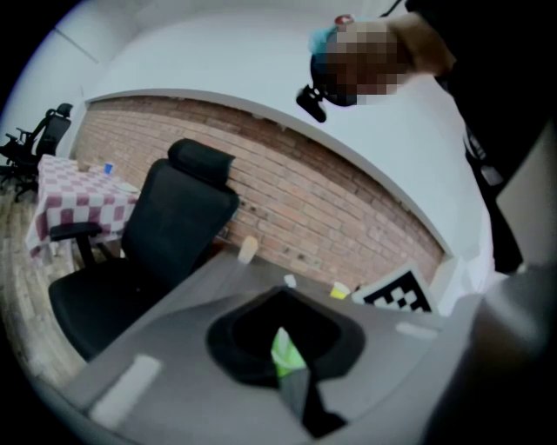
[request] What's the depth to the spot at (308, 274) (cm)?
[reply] ~66.4 centimeters.
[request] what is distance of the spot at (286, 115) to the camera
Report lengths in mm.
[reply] ~470 millimeters.
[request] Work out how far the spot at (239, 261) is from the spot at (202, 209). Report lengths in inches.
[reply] ~10.1 inches.
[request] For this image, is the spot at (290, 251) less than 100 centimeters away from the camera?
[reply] Yes.
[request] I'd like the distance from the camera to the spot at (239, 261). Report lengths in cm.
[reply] ~49.9 centimeters.
